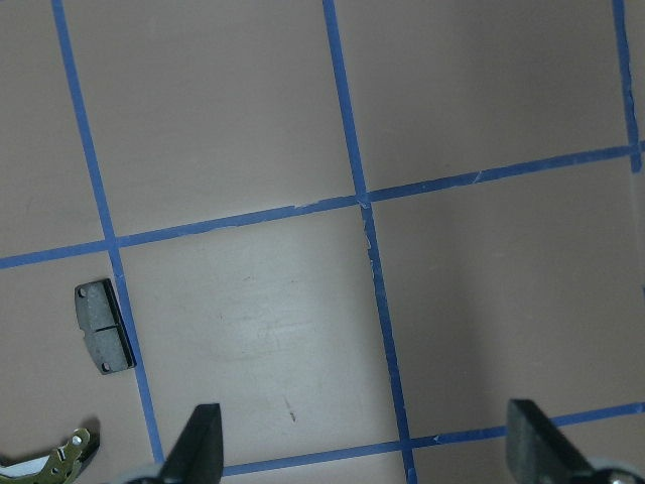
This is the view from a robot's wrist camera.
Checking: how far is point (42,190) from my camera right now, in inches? About 17.3 inches.
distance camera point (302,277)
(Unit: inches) About 17.2 inches.
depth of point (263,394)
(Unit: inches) About 17.7 inches.
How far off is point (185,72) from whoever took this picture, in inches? About 16.6 inches.
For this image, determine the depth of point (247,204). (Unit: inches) About 17.0 inches.
